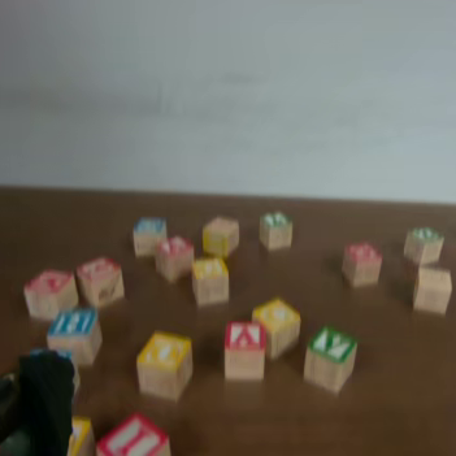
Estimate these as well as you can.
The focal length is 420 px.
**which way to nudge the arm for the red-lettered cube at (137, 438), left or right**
left

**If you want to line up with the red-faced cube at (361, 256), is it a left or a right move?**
right

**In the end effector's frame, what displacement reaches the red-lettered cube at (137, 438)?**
left by 8.2 cm, down by 14.6 cm, forward by 9.2 cm

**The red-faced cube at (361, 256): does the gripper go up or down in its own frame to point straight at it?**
down

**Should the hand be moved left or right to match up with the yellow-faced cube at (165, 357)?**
left

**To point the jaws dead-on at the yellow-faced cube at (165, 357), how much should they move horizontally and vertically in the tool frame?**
left by 8.1 cm, down by 14.6 cm

